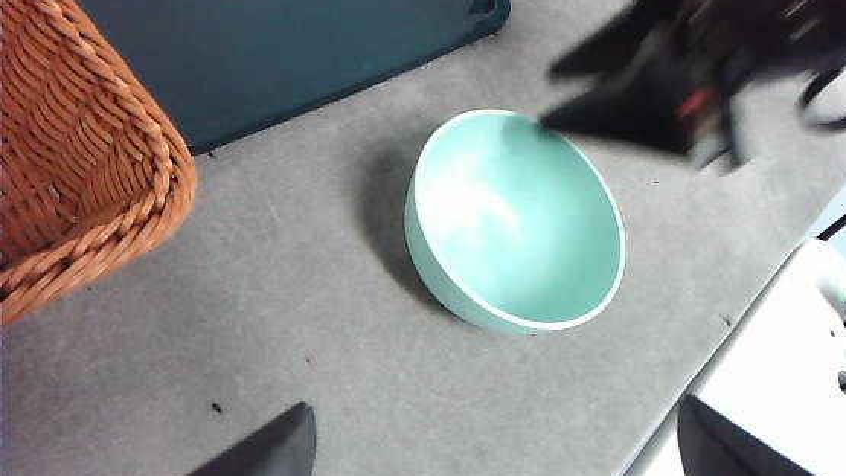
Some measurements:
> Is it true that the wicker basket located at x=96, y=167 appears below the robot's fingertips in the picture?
No.
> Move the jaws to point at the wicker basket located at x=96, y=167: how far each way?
Just 0.158 meters to the left and 0.007 meters up.
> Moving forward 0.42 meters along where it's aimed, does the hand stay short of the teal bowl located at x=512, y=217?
No.
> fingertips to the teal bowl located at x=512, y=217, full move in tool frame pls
The fingertips will meet the teal bowl located at x=512, y=217 after a gripper-frame move of 0.007 meters to the right, 0.052 meters down and 0.283 meters forward.
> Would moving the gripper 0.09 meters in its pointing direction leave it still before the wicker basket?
Yes.
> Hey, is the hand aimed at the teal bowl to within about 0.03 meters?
No.
